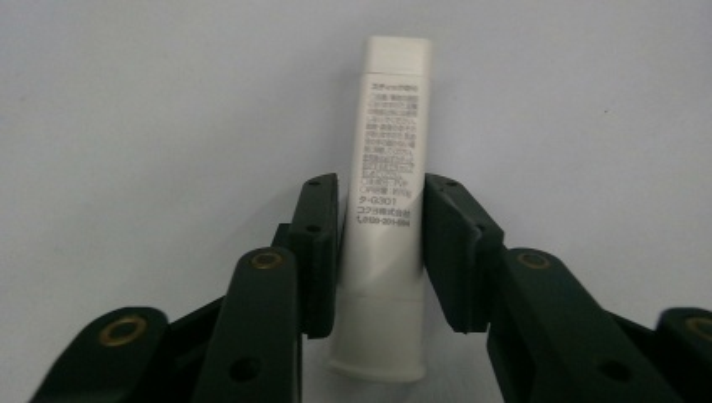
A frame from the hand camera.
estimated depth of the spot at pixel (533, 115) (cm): 11.5
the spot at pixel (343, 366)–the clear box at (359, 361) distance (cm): Can't see any clear box
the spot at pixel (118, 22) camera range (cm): 12.6
